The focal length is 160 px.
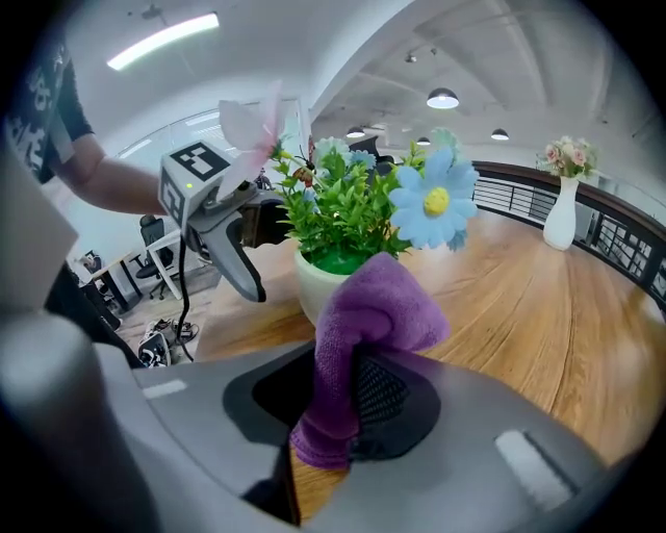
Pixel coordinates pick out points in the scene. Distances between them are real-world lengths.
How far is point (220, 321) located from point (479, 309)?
0.338m

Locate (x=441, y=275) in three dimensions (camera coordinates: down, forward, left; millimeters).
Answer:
(18, 216, -165)

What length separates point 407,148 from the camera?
15.001 ft

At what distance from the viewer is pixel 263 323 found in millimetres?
178

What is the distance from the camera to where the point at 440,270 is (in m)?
0.227

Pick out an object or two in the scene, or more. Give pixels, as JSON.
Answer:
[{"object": "purple cloth", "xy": [369, 313]}]

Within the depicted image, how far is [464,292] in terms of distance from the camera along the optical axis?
0.584 feet

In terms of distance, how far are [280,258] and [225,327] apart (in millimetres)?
186

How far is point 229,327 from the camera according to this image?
173 mm

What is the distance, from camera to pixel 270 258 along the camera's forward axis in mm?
337

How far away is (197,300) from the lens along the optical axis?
4.729ft

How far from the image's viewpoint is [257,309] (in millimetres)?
200

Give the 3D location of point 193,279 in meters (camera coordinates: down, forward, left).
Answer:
(0.233, 1.873, 2.127)
